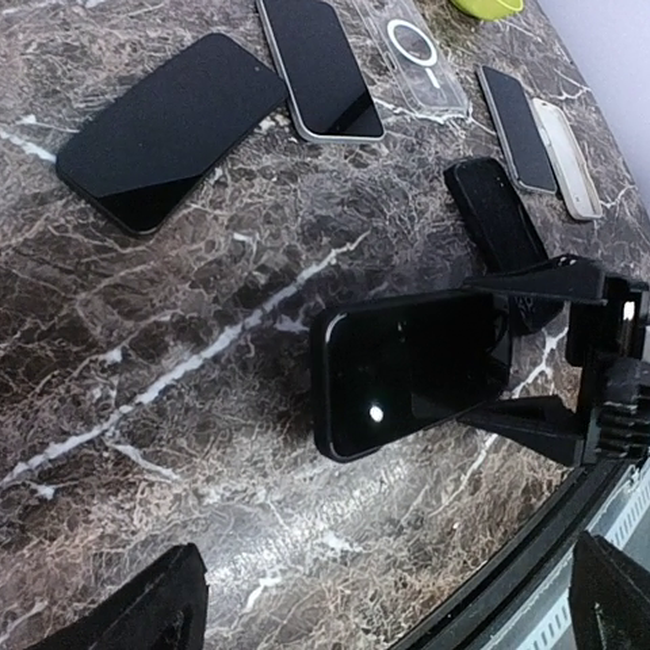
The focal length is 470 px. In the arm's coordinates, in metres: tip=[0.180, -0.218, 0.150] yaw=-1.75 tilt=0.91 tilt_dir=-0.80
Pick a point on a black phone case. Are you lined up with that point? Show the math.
Black phone case: at (500, 226)
Going straight down, the gripper lands at: (210, 507)
Error right in the image ≈ 0.221 m
Error up in the image ≈ 0.209 m
Image right, in the arm's axes = (cos(yaw), sin(yaw)) = (cos(-1.75), sin(-1.75)) = (-0.178, -0.984)
Image up, in the arm's axes = (-sin(yaw), cos(yaw)) = (0.984, -0.178)
Move = error right × image right + error up × image up = 0.221 × (-0.178, -0.984) + 0.209 × (0.984, -0.178) = (0.166, -0.255) m
New position = tip + move = (0.180, -0.218) + (0.166, -0.255) = (0.346, -0.473) m
Distance to move = √(0.166² + (-0.255)²) = 0.304 m
Lined up (within 0.02 m)? 0.304 ≥ 0.02, so no
